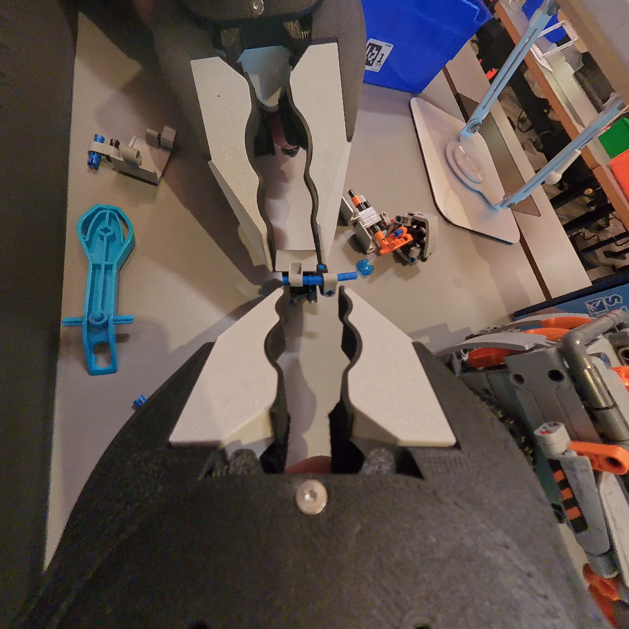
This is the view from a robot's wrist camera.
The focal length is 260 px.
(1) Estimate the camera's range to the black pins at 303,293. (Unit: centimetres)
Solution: Roughly 16.7 cm from the viewpoint.
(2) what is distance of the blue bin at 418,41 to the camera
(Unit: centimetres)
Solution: The blue bin at 418,41 sits about 31.5 cm away.
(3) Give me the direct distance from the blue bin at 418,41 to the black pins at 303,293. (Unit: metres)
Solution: Around 0.371 m, point to point.
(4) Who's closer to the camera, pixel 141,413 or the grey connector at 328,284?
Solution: Looks like pixel 141,413.
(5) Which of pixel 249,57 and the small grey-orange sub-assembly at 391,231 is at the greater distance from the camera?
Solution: Looks like the small grey-orange sub-assembly at 391,231.
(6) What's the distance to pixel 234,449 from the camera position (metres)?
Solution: 0.064 m or so.
